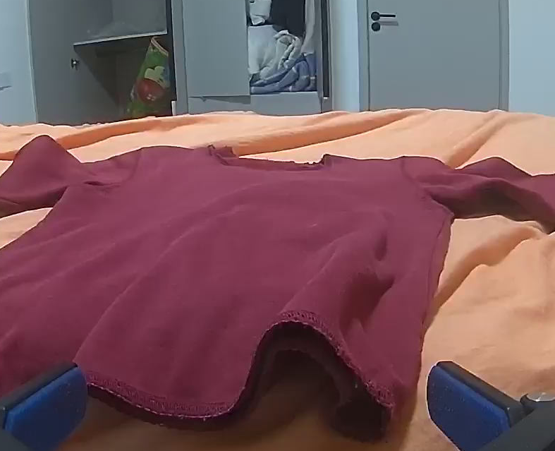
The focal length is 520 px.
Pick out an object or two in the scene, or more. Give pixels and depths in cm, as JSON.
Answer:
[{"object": "maroon shirt", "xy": [194, 262], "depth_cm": 35.3}]

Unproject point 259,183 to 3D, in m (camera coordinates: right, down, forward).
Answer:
(-0.019, -0.046, 0.576)

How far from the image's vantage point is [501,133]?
32.43 inches

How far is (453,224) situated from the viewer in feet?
1.541

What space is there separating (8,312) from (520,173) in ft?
1.796

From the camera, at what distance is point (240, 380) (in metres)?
0.263

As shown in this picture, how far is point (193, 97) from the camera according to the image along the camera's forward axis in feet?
10.674

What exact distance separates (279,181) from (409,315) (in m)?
0.263

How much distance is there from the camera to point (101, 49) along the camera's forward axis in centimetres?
366.2

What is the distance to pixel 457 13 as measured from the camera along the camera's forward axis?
2889mm

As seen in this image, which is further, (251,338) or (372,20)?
(372,20)

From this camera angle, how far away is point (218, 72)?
3.189 meters

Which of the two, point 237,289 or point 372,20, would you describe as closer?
point 237,289

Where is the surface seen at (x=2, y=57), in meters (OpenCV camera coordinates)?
(-1.584, -0.986, 2.672)

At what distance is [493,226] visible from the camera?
0.441 meters

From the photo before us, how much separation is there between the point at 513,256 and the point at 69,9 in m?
3.607

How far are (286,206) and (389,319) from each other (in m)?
0.206

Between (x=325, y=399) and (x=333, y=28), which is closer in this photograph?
(x=325, y=399)
